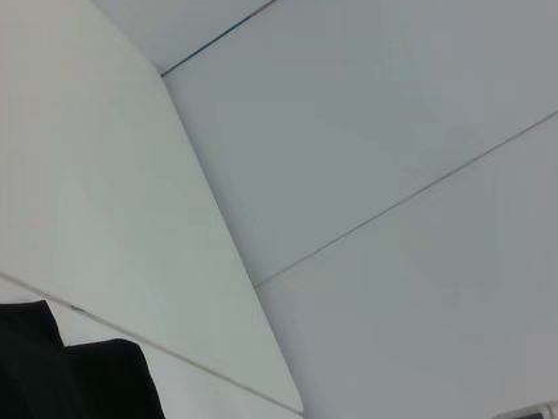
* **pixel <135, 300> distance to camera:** 64.4 cm
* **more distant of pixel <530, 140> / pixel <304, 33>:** Pixel <304, 33>
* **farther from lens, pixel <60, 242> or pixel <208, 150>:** Pixel <208, 150>
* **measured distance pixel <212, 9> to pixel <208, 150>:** 19.8 cm
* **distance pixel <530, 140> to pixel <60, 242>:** 60.9 cm
